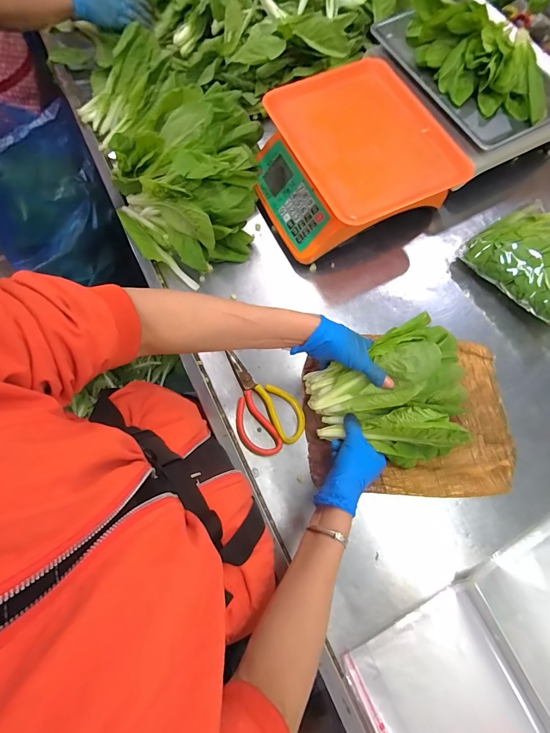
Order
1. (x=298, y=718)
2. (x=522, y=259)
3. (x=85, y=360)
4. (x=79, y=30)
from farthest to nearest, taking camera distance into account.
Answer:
(x=79, y=30), (x=522, y=259), (x=298, y=718), (x=85, y=360)

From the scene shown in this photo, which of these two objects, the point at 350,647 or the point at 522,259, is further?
the point at 522,259

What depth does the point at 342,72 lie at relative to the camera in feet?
1.903

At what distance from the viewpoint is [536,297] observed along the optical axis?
1.711 feet

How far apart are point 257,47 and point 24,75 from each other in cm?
68.5

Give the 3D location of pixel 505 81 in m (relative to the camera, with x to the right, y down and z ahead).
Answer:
(0.369, -0.457, 0.543)

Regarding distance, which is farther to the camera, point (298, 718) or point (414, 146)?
point (414, 146)

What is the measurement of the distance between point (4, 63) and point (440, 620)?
145.0 cm

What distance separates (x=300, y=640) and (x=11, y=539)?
0.913 ft

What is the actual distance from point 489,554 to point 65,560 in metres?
0.505

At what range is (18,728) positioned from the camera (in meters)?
0.129

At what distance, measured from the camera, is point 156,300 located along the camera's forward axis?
0.334 m

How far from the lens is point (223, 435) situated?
1.586 feet

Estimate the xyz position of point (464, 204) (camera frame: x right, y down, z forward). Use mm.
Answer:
(375, -321, 670)

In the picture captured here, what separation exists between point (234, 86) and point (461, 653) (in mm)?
990

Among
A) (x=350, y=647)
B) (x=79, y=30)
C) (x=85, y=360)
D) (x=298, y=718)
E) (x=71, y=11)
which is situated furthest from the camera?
(x=79, y=30)

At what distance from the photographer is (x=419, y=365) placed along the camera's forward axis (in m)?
0.420

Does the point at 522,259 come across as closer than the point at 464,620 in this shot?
No

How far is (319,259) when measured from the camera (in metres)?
0.598

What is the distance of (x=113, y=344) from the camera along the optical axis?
0.293m

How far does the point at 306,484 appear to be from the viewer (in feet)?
1.599

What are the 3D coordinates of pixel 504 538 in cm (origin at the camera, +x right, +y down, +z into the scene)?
(31.5, 23.6, 46.5)

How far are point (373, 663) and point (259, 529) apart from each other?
22.7cm
